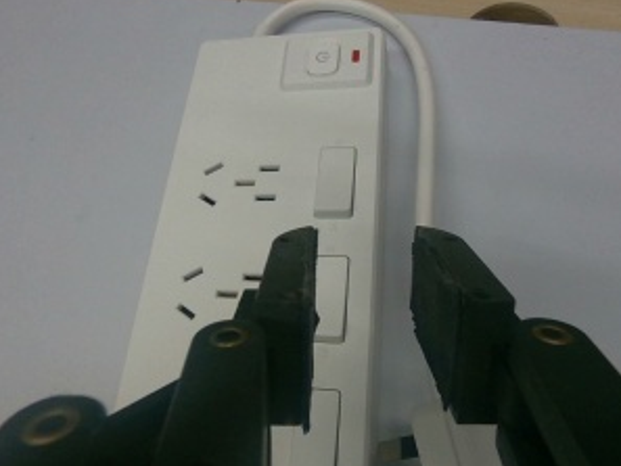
The camera depth at the strip seen at x=247, y=145 is 18 cm.
The distance from the camera to point x=500, y=122 is 19 cm.
The camera depth at point x=619, y=306 is 15 cm.
Measured from the camera, the closer of point x=185, y=128 and point x=174, y=124 is point x=185, y=128.
The distance from the camera to point x=498, y=343 comes out to 7 cm.
Point x=30, y=272 and the strip seen at x=247, y=145 sit about 12 cm from each other.
The photo places point x=99, y=134 at a depth of 24 cm.
In this image, the depth of point x=30, y=272 is roughly 21 cm.
